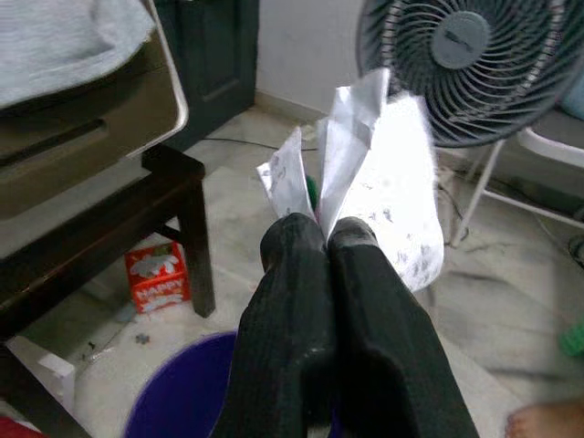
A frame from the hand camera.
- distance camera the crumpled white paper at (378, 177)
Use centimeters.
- 12.6 centimeters.
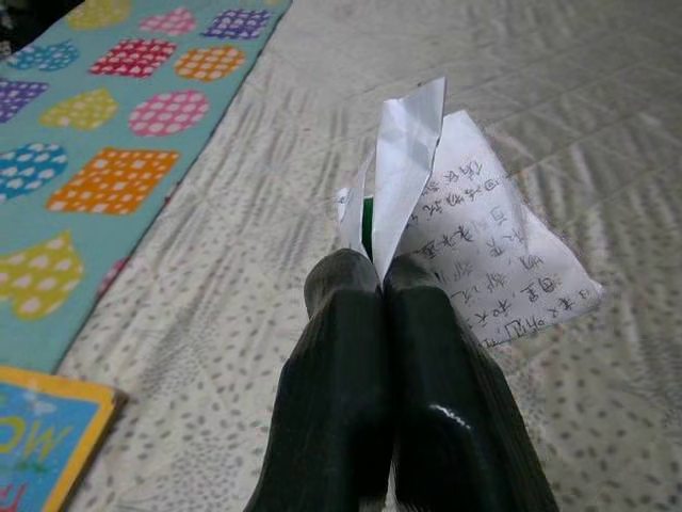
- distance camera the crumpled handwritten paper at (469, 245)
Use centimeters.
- 11.4 centimeters.
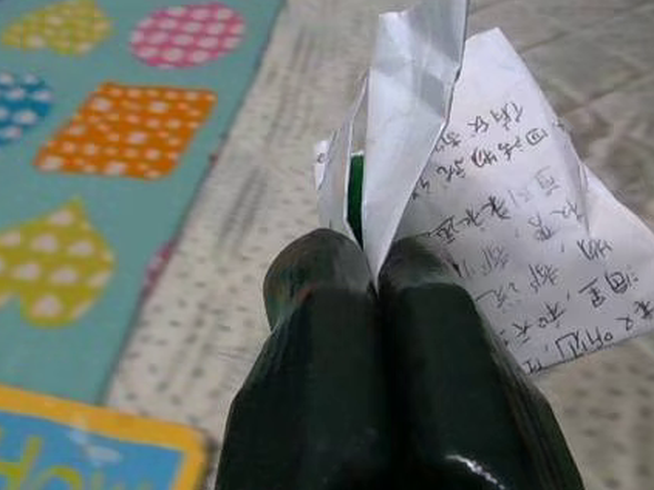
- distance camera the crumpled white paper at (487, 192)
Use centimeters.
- 11.6 centimeters.
